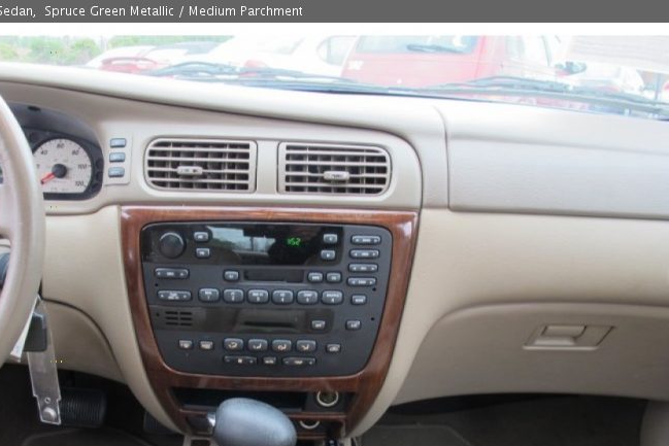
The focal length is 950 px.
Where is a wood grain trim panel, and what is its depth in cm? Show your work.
Location: (271, 214)
Edges: (129, 301), (403, 305)
Size in the image = sqrt((403 - 129)^2 + (305 - 301)^2) = 274 px
True size: about 29.9 cm
Depth = focal length * true size / size in the image = 950 * 29.9 / 274 = 103.7 cm
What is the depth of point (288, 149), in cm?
100.0
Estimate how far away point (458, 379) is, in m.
1.217
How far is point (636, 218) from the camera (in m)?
1.033
